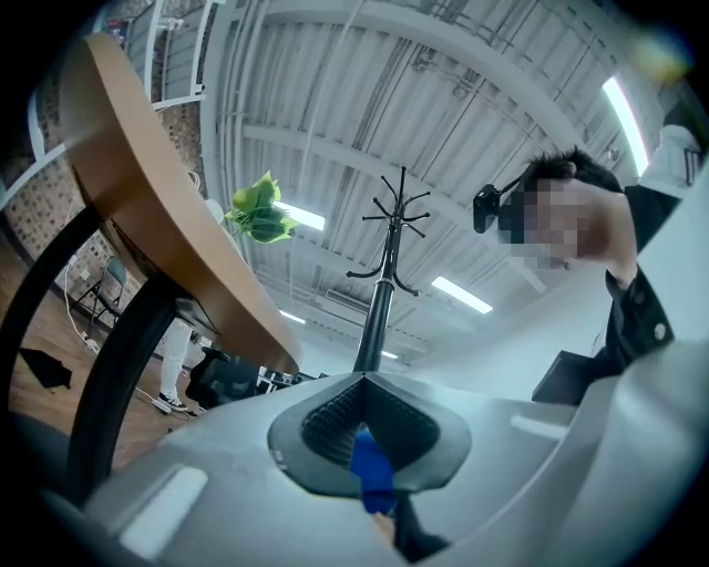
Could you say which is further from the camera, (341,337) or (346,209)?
(341,337)

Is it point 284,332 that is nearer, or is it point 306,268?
point 284,332

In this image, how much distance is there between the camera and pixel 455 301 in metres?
3.17

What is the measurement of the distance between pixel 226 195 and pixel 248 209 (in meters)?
2.90

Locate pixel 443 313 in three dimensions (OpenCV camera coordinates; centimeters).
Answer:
(166.9, 51.7, 323.5)

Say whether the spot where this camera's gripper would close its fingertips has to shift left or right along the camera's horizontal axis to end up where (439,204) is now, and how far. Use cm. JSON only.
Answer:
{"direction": "right", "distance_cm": 89.2}

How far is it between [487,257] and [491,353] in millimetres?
1922

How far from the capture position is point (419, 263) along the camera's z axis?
2.77 metres

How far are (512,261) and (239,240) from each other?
4628 mm

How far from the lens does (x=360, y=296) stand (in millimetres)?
3783

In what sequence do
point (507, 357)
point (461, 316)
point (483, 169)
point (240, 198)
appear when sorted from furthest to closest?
point (461, 316) → point (507, 357) → point (483, 169) → point (240, 198)

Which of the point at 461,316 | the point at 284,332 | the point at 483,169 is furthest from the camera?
the point at 461,316

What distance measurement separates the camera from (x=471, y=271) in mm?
2602

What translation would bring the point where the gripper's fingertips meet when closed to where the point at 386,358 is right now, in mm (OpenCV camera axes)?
(738, 2174, 4991)

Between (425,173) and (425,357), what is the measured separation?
4.63 m

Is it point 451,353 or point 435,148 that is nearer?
point 435,148

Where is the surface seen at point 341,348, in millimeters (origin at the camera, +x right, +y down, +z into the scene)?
(-674, 1910, 5164)

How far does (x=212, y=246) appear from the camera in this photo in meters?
0.09

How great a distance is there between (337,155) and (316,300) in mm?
2917

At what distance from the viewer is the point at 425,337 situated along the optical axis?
180.01 inches

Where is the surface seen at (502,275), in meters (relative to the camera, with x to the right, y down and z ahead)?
(2.467, -0.245, 2.445)

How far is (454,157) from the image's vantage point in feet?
4.92

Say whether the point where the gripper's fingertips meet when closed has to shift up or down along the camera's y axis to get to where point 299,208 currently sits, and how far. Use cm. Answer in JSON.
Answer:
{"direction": "up", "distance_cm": 102.9}

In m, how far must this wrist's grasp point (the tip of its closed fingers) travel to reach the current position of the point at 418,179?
2.29

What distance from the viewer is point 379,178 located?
5.996 feet

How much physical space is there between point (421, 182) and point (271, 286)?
152.03 inches

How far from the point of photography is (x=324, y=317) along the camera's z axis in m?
4.74
